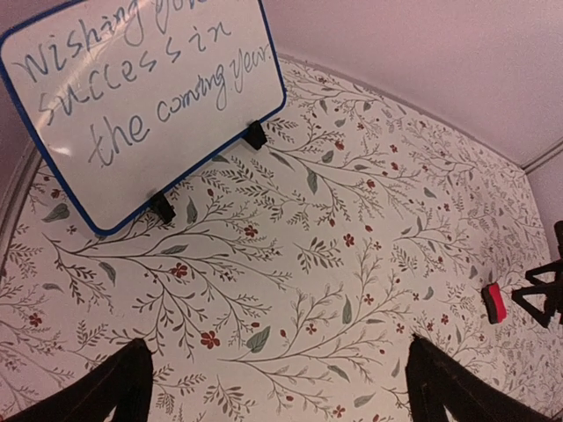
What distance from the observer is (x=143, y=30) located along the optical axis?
0.740ft

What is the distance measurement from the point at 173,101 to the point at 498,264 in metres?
0.61

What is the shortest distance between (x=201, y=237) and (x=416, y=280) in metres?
0.29

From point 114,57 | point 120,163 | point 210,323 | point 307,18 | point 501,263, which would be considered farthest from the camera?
point 501,263

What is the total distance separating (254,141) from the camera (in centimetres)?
36.8

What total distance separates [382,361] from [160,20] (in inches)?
17.49

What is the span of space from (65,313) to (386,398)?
366 millimetres

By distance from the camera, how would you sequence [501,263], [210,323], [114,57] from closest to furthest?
[114,57], [210,323], [501,263]

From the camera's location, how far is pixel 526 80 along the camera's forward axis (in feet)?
1.57

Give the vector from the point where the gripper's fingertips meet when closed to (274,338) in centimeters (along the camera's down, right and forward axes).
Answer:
(8.3, -0.4, 19.6)

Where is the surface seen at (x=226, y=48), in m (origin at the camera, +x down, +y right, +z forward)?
(-0.178, -0.059, 0.302)

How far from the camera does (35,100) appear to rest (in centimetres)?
17.4

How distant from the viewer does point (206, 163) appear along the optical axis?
1.146ft

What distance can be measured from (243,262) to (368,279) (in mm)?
159

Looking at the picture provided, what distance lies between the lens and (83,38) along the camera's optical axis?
187mm

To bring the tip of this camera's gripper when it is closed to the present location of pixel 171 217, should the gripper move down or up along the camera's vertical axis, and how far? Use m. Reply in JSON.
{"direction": "up", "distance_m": 0.041}

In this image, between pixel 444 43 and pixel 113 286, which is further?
pixel 444 43

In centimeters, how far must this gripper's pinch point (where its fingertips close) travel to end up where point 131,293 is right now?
22.2

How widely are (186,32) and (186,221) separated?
7.82 inches

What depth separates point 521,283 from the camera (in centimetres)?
48.3

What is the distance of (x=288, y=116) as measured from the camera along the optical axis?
430 mm

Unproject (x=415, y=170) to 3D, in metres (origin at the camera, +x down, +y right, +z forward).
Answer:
(-0.063, 0.238, 0.482)

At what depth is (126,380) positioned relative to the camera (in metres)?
0.07

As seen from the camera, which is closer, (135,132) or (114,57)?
(114,57)

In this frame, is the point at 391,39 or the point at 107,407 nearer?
the point at 107,407

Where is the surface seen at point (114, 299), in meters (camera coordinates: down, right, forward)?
(0.089, -0.158, 0.252)

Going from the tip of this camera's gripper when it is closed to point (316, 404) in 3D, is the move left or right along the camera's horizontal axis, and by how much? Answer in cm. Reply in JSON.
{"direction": "right", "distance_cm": 4.0}
